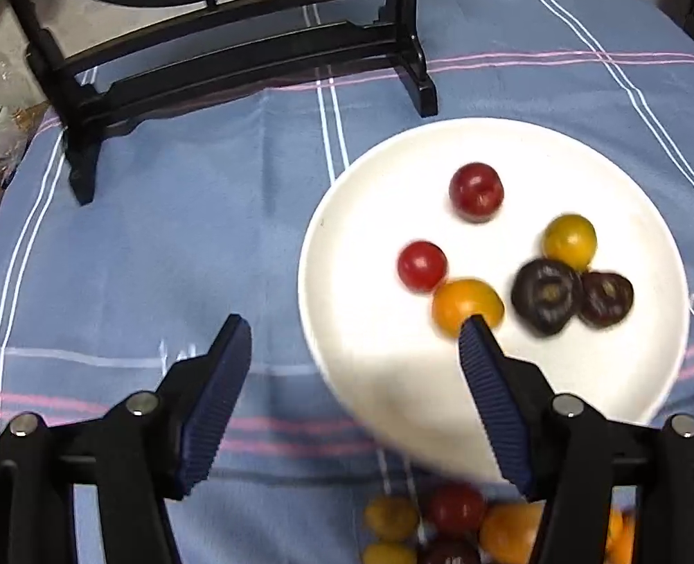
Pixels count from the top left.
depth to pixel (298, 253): 295 mm
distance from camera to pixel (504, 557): 169 mm
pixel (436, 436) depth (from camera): 216 mm
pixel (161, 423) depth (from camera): 76 mm
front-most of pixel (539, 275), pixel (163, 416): Pixel (163, 416)
